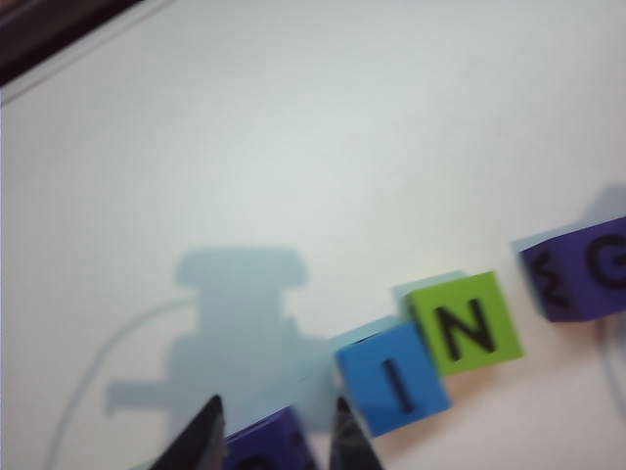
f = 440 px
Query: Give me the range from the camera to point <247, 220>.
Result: 327 mm
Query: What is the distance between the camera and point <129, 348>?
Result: 321 mm
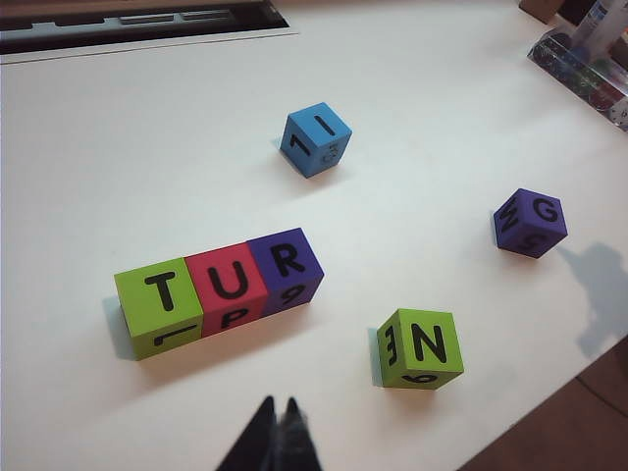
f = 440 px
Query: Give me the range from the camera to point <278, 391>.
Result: 359 mm
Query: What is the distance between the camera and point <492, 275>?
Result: 483 mm
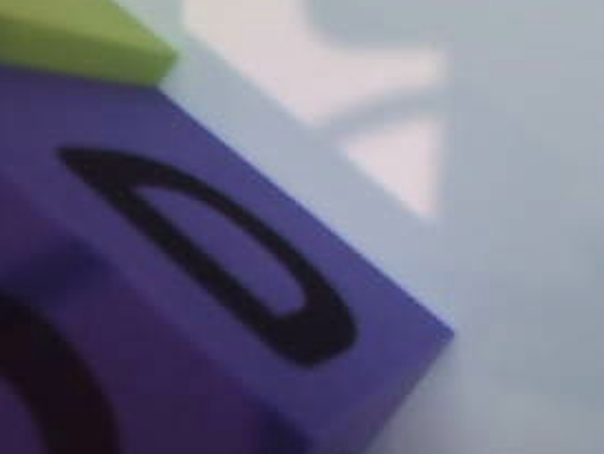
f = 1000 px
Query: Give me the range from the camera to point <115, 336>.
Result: 81 mm
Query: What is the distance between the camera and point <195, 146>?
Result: 124 mm
